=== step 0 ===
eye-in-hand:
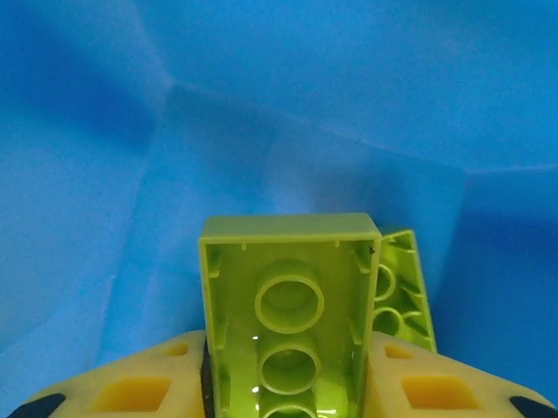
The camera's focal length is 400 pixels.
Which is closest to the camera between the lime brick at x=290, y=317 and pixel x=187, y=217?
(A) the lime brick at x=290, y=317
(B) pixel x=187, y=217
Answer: A
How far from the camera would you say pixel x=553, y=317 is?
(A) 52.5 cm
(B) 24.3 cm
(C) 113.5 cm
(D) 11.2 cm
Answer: D
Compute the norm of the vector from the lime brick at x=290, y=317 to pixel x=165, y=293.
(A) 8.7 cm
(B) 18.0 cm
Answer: A
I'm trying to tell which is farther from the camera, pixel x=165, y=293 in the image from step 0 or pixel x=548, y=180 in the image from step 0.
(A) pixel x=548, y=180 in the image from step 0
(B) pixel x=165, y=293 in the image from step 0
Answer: B
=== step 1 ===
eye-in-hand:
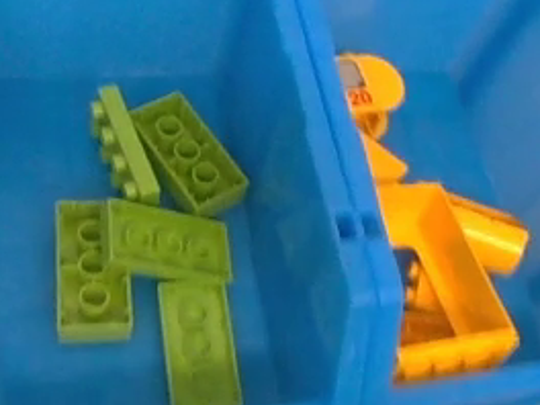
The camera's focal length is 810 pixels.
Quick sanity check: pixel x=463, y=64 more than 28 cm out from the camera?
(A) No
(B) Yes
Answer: B
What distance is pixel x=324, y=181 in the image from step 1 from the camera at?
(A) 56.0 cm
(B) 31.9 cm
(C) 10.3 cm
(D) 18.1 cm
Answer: B
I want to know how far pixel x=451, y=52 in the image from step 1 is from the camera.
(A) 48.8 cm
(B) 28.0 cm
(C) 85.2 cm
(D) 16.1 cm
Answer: A
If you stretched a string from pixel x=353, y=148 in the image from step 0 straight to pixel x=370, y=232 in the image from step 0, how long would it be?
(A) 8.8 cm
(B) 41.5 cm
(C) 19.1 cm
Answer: A
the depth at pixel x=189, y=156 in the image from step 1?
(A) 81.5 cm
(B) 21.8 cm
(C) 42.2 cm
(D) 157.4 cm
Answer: C
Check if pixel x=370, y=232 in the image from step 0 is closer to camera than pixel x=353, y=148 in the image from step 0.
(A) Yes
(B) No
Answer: A
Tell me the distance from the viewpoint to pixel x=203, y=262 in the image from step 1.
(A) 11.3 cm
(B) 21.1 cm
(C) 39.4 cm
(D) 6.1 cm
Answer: C
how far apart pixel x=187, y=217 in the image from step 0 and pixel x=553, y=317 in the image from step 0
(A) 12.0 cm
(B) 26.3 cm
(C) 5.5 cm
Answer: A
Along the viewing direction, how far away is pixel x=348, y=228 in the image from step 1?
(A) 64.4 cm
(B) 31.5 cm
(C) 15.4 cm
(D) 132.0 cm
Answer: B
